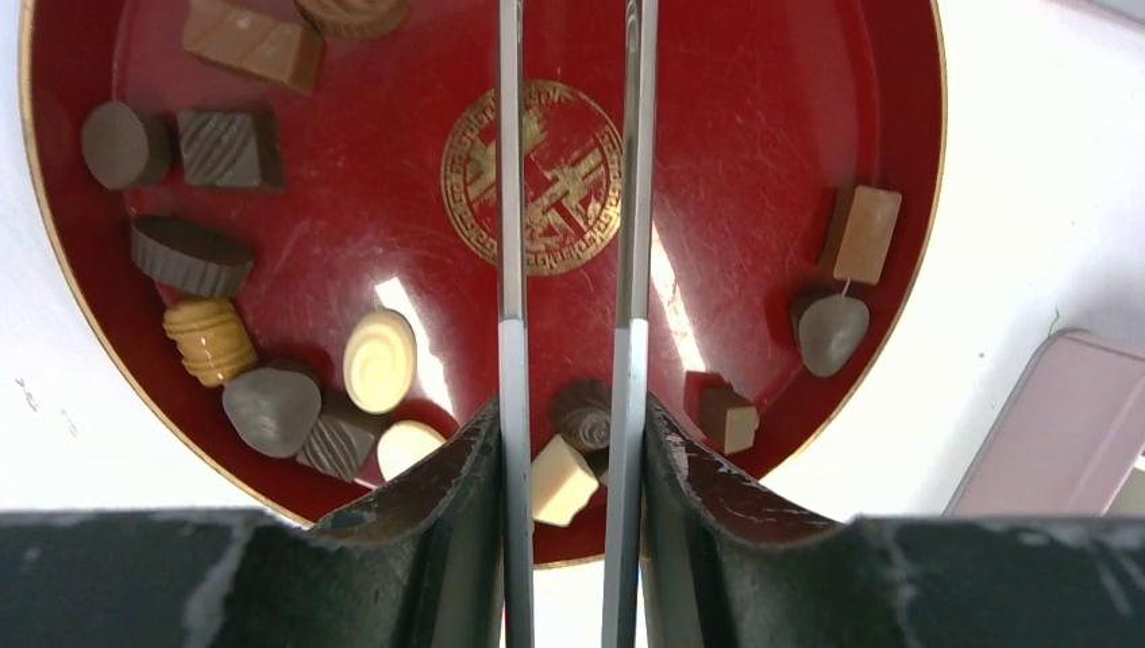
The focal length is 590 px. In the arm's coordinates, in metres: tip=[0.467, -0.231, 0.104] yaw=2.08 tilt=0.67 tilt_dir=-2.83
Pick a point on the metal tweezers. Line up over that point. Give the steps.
Metal tweezers: pixel (621, 577)
Spot straight below the gripper: (542, 324)
Offset right in the picture ≈ 0.003 m
Offset up in the picture ≈ -0.020 m
Picture right, in the arm's axes = (cos(yaw), sin(yaw)) = (cos(2.08), sin(2.08)) = (-0.487, 0.873)
Picture up, in the arm's axes = (-sin(yaw), cos(yaw)) = (-0.873, -0.487)
Move = offset right × picture right + offset up × picture up = 0.003 × (-0.487, 0.873) + (-0.020) × (-0.873, -0.487) = (0.016, 0.012) m
Target = tip + move = (0.467, -0.231) + (0.016, 0.012) = (0.483, -0.219) m
Distance to move = √(0.016² + 0.012²) = 0.02000 m
Lined up to begin with (within 0.02 m)? 0.02000 ≥ 0.02, so no
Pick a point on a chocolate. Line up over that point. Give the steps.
Chocolate: pixel (184, 255)
Spot straight below the gripper: (542, 324)
Offset right in the picture ≈ -0.115 m
Offset up in the picture ≈ 0.033 m
Picture right, in the arm's axes = (cos(yaw), sin(yaw)) = (cos(2.08), sin(2.08)) = (-0.487, 0.873)
Picture up, in the arm's axes = (-sin(yaw), cos(yaw)) = (-0.873, -0.487)
Move = offset right × picture right + offset up × picture up = -0.115 × (-0.487, 0.873) + 0.033 × (-0.873, -0.487) = (0.027, -0.116) m
Target = tip + move = (0.467, -0.231) + (0.027, -0.116) = (0.494, -0.347) m
Distance to move = √(0.027² + (-0.116)²) = 0.119 m
Lined up to begin with (within 0.02 m)? 0.119 ≥ 0.02, so no
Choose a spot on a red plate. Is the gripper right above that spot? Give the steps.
Red plate: pixel (801, 80)
Spot straight below the gripper: (542, 324)
Offset right in the picture ≈ 0.101 m
Offset up in the picture ≈ 0.093 m
Picture right, in the arm's axes = (cos(yaw), sin(yaw)) = (cos(2.08), sin(2.08)) = (-0.487, 0.873)
Picture up, in the arm's axes = (-sin(yaw), cos(yaw)) = (-0.873, -0.487)
Move = offset right × picture right + offset up × picture up = 0.101 × (-0.487, 0.873) + 0.093 × (-0.873, -0.487) = (-0.130, 0.043) m
Target = tip + move = (0.467, -0.231) + (-0.130, 0.043) = (0.337, -0.188) m
Distance to move = √((-0.130)² + 0.043²) = 0.137 m
Lined up (within 0.02 m)? 0.137 ≥ 0.02, so no
